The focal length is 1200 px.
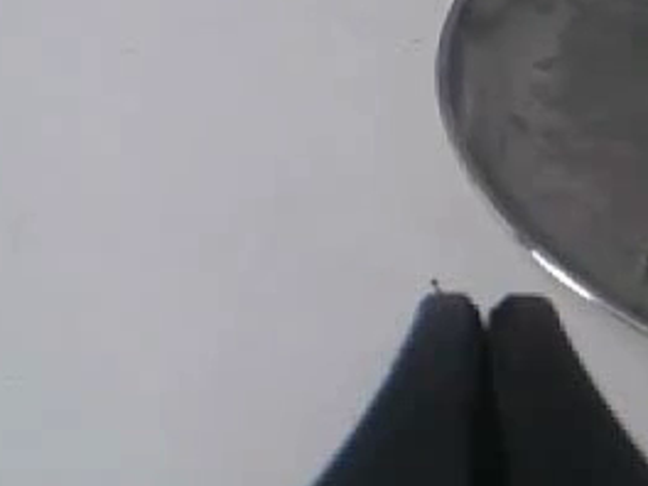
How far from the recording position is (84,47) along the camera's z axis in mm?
408

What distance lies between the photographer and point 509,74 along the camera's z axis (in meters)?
0.383

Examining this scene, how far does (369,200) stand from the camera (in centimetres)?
34.9

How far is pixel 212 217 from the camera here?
34.6 cm

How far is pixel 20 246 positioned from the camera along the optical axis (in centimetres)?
33.9

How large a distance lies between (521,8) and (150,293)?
0.166 metres

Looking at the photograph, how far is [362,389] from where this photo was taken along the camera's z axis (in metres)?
0.300

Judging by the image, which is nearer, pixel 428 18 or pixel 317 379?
pixel 317 379

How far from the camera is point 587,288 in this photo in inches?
12.39

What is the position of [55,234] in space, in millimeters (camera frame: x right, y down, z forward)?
(-72, -3, 343)

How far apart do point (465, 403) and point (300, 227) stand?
24.8cm

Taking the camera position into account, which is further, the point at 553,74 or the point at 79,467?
the point at 553,74

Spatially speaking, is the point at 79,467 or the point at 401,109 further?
the point at 401,109

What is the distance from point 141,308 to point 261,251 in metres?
0.035

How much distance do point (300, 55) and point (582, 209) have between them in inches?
4.59

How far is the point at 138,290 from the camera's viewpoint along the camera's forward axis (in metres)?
0.326

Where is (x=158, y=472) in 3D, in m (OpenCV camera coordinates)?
(-0.036, 0.050, 0.286)

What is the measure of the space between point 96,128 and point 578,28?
0.526ft

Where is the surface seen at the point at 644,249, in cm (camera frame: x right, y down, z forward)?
(8.7, 0.2, 32.8)

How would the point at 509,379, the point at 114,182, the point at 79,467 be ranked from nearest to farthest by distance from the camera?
the point at 509,379
the point at 79,467
the point at 114,182

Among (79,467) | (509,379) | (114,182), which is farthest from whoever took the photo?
(114,182)

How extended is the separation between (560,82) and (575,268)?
0.083m

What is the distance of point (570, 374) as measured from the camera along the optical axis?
0.098 m
